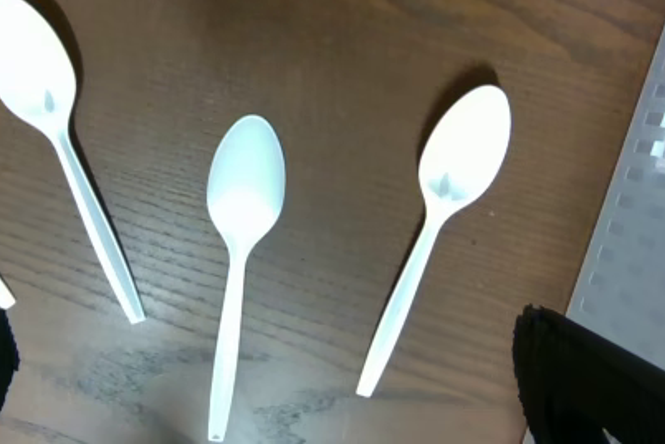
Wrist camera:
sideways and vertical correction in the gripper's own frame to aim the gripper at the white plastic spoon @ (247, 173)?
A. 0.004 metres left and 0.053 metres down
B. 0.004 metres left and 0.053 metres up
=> A
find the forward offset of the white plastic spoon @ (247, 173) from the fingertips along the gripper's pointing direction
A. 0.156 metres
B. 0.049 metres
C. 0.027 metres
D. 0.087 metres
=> A
